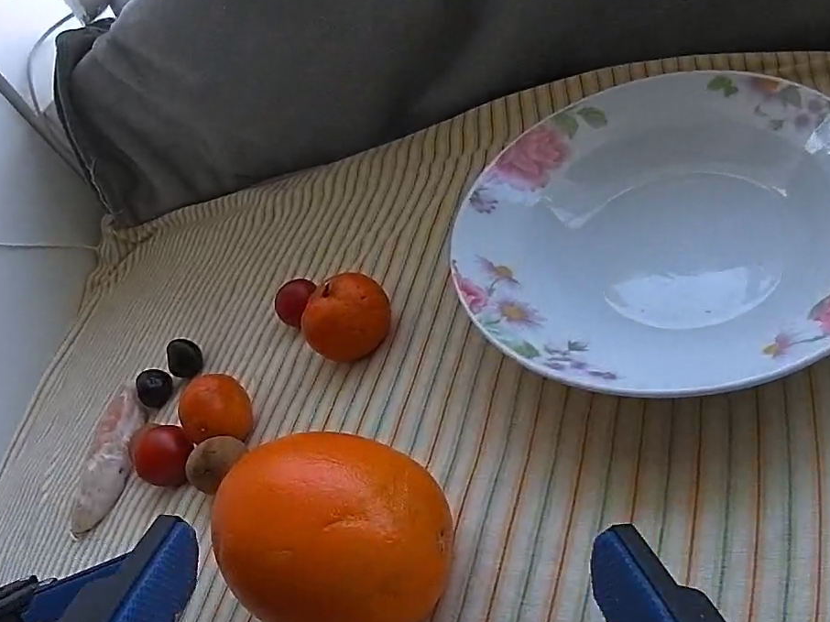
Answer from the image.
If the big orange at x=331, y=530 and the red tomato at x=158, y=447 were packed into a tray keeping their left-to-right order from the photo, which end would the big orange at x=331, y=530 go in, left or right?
right
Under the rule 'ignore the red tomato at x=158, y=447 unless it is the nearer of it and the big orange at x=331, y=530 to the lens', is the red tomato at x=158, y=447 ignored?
yes
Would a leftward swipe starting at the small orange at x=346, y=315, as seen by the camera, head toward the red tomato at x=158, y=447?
yes
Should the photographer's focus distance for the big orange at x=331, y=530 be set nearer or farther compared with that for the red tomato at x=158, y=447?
nearer
